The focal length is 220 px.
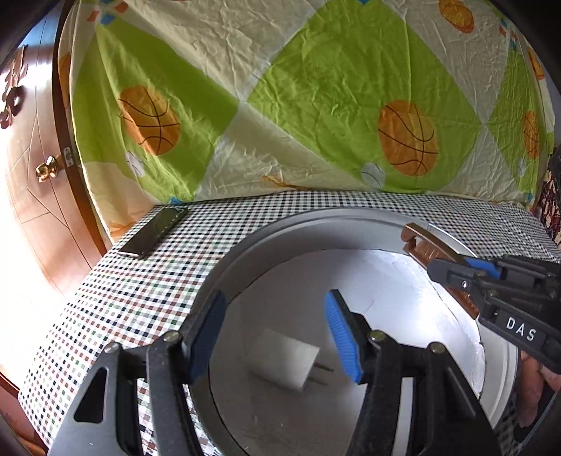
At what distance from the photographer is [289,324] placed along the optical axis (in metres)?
0.186

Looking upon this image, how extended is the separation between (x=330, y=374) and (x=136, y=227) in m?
0.446

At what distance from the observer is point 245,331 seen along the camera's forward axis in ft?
0.595

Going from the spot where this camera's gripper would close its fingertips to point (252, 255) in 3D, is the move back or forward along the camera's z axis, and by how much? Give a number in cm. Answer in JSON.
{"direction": "forward", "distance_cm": 8.2}

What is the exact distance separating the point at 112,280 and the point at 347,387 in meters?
0.336

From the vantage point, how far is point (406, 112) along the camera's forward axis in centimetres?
29.6

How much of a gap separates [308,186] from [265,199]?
0.305 ft

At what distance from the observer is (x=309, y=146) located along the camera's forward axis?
0.375 meters

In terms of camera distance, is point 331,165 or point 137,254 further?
point 331,165

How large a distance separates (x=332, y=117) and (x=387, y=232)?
231mm

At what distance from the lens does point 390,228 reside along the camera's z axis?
228 mm

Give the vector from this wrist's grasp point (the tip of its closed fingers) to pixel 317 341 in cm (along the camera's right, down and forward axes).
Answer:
(3.8, 5.4, 3.9)

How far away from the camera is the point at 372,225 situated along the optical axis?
235 mm

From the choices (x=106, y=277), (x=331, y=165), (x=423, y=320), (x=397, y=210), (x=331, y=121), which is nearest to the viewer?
(x=423, y=320)

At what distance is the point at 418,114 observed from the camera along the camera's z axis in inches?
11.49

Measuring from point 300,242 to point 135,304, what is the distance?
22.2cm

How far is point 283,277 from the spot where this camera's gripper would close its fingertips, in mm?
105

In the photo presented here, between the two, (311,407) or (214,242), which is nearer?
(311,407)

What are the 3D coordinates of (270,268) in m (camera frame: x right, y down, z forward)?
(-0.005, 0.033, 0.244)

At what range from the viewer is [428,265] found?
0.448 feet

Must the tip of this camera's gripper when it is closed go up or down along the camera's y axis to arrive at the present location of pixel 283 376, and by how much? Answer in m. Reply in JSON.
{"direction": "down", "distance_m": 0.067}

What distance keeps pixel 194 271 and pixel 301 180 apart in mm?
278

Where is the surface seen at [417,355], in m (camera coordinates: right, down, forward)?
(0.058, 0.047, 0.063)

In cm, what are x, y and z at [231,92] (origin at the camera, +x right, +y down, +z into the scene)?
(-7.6, -26.6, 31.5)

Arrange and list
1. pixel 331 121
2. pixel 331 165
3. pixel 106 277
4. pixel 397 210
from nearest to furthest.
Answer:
pixel 106 277, pixel 331 121, pixel 397 210, pixel 331 165

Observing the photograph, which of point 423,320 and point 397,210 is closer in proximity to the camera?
point 423,320

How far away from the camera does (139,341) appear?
17.7 cm
